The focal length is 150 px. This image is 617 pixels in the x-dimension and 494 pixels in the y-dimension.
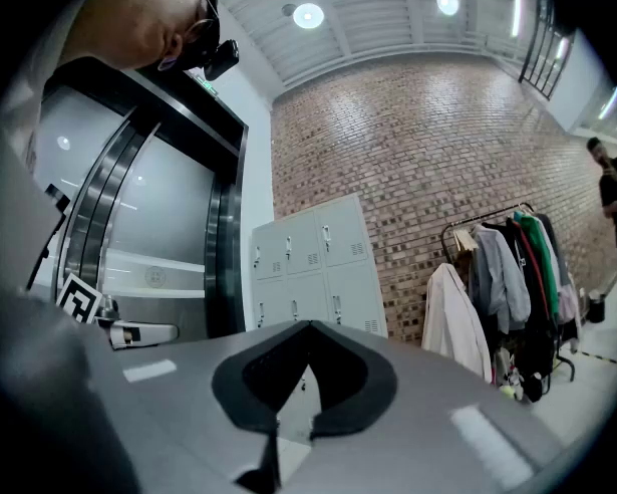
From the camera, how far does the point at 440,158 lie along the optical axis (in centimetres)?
108.6

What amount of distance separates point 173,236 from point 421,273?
6.121 feet

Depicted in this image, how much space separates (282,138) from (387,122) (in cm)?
144.5

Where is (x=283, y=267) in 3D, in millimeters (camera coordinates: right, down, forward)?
(-179, 146, 1063)

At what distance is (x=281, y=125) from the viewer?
6.623ft

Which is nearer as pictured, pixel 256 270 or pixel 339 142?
pixel 256 270

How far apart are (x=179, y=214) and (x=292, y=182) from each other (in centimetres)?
121.7

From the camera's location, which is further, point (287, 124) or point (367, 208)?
point (287, 124)

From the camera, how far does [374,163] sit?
135.6 cm

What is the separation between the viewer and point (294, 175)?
1704 mm

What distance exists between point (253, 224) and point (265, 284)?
1.874ft

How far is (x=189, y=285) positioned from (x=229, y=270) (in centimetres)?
29.5

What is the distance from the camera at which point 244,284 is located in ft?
3.522

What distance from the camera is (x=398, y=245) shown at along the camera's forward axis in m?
1.166

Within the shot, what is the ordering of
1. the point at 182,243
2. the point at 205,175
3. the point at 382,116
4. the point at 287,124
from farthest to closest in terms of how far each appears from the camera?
the point at 287,124 → the point at 382,116 → the point at 205,175 → the point at 182,243

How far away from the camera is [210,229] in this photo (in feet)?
3.516

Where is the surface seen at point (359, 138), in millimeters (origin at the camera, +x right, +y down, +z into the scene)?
(582, -1258, 1466)

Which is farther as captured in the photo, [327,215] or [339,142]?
[339,142]

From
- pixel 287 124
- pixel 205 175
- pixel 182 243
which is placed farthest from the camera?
pixel 287 124

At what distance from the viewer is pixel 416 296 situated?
1039 millimetres

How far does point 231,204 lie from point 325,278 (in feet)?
3.050

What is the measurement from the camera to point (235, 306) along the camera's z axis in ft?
3.060

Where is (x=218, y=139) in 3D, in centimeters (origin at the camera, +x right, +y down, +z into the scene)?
(-77.9, -91.8, 102.4)
